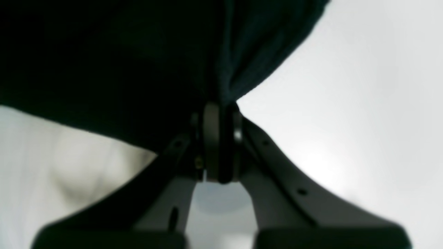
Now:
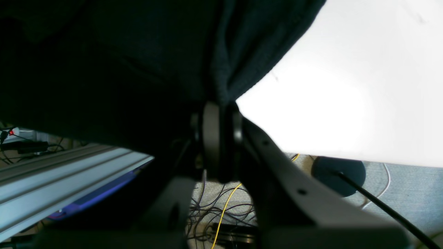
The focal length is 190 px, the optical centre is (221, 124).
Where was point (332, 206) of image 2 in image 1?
on the gripper
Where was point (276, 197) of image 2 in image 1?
on the gripper
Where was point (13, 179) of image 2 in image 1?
out of view
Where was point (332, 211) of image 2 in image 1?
on the gripper
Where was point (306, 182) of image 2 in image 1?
on the gripper
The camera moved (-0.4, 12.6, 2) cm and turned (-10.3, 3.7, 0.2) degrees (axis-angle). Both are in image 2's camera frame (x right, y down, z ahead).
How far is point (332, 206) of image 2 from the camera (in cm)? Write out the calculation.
In image 1: it moves with the camera, so can't triangulate
Depth ≈ 5.0 cm
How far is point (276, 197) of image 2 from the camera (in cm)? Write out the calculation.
In image 1: it moves with the camera, so can't triangulate
Depth ≈ 6.2 cm
